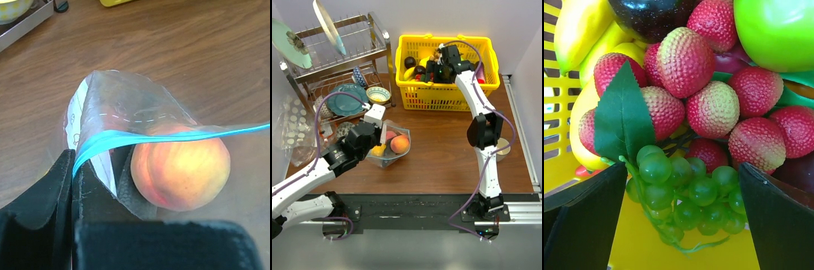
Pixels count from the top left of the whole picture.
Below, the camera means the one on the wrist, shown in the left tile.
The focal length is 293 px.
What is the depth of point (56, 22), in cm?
43.6
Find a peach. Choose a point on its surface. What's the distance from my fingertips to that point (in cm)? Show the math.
Where the fingertips would meet: at (76, 158), depth ~ 14.8 cm
Peach: at (181, 172), depth ~ 21.9 cm
Ahead = object depth - fingertip depth = 21.9 - 14.8 = 7.1 cm
Right of the fingertips ~ 7.5 cm
Down from the fingertips ~ 2.2 cm
Distance = sqrt(ahead**2 + right**2 + down**2) = sqrt(7.1**2 + 7.5**2 + 2.2**2) = 10.6 cm
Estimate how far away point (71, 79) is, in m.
0.403
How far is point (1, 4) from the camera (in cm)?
33.4
